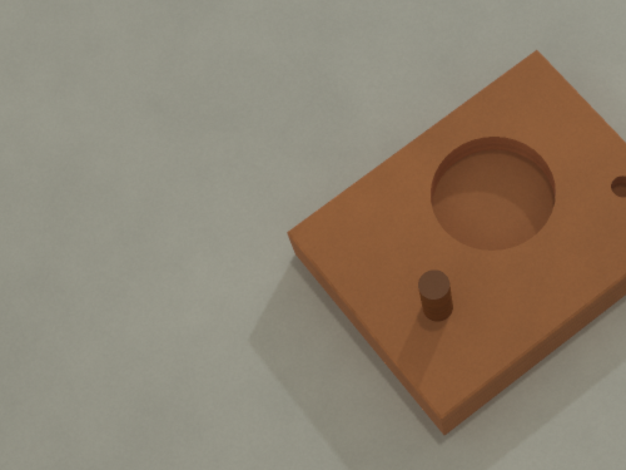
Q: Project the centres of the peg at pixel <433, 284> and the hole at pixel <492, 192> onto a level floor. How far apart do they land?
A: Roughly 2.9 cm.
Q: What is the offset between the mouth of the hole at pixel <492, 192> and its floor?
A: Roughly 0.7 cm.
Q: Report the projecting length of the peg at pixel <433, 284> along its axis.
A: Roughly 1.3 cm.
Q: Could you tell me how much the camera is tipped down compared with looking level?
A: Roughly 65°.
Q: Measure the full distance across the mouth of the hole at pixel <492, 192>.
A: Roughly 2.8 cm.
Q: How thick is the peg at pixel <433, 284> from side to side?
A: Roughly 0.7 cm.
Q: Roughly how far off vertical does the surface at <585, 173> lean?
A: Roughly 90°.
